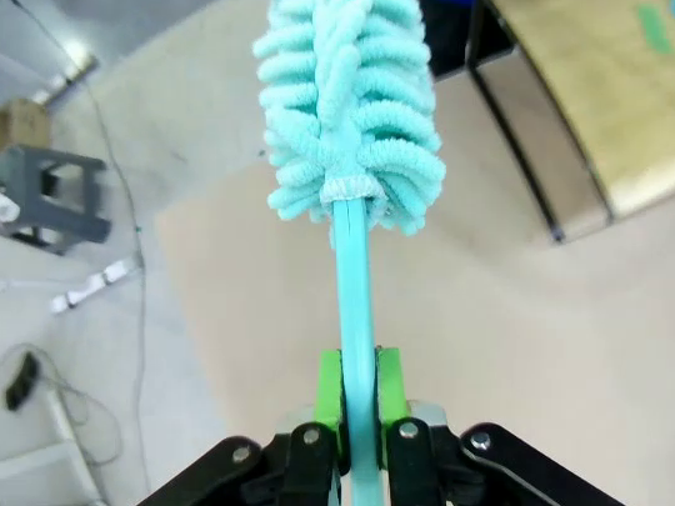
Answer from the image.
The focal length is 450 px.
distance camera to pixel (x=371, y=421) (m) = 0.125
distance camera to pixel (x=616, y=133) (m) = 0.260
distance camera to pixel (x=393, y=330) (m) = 0.442
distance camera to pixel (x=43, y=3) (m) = 1.844
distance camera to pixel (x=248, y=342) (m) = 0.473
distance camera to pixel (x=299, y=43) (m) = 0.128
